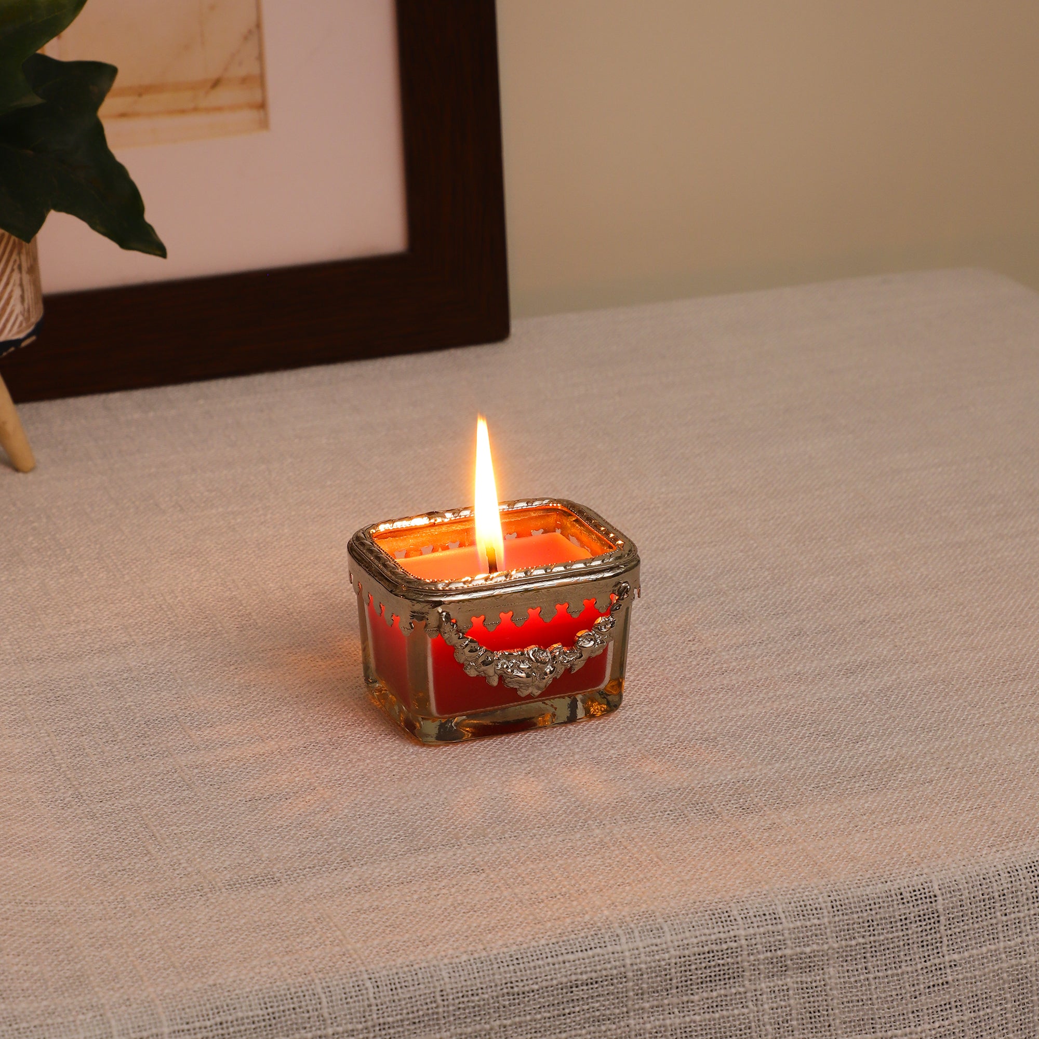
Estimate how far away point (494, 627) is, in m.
1.01
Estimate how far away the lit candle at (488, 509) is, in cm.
103.3
